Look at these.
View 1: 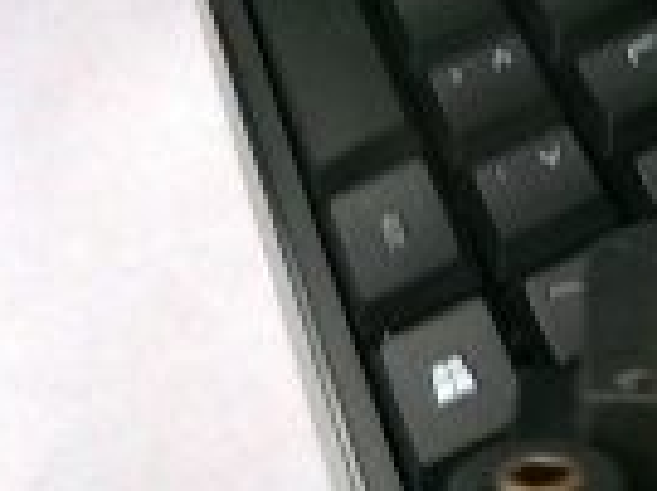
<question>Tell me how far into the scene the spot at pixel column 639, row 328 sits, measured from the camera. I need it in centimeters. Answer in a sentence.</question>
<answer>From the lens, the spot at pixel column 639, row 328 is about 7 centimeters away.</answer>
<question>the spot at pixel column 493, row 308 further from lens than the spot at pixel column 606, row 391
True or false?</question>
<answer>True.</answer>
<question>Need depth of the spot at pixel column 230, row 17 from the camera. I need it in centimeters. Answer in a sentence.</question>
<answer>From where the picture was taken, the spot at pixel column 230, row 17 is about 18 centimeters away.</answer>
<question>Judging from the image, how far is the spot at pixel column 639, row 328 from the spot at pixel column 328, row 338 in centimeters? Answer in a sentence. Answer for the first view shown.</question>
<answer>Taking depth into account, the spot at pixel column 639, row 328 and the spot at pixel column 328, row 338 are 7 centimeters apart.</answer>
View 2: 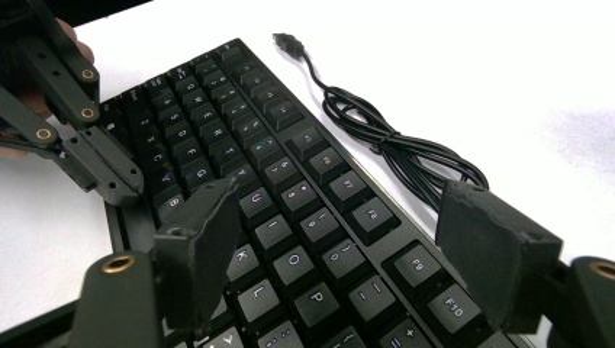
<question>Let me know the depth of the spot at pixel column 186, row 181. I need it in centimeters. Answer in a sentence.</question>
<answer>The range from the camera to the spot at pixel column 186, row 181 is 17 centimeters.</answer>
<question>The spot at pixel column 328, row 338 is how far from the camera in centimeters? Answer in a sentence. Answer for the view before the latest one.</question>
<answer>The spot at pixel column 328, row 338 has a depth from the camera of 14 centimeters.</answer>
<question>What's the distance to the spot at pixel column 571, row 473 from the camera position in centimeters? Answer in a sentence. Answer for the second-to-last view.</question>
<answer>The camera sees the spot at pixel column 571, row 473 at a depth of 6 centimeters.</answer>
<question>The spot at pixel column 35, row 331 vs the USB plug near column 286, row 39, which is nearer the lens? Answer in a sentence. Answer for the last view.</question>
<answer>Between the spot at pixel column 35, row 331 and the USB plug near column 286, row 39, the one that comes first in depth is the spot at pixel column 35, row 331.</answer>
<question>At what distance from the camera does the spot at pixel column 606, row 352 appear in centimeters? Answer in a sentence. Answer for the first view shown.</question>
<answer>In camera coordinates, the spot at pixel column 606, row 352 has a depth of 7 centimeters.</answer>
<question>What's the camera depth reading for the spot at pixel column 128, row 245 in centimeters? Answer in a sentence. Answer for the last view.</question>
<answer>The image puts the spot at pixel column 128, row 245 at a depth of 16 centimeters.</answer>
